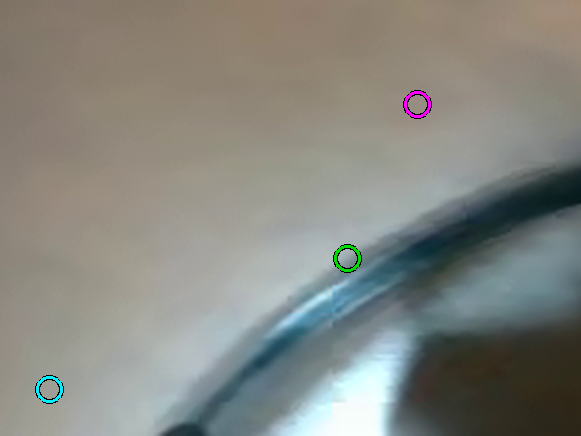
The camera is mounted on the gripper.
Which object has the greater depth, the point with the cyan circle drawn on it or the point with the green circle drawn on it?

point with the cyan circle drawn on it

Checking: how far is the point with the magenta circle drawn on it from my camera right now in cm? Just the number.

11.7

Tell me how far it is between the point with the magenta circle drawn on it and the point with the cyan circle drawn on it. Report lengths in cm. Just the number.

7.4

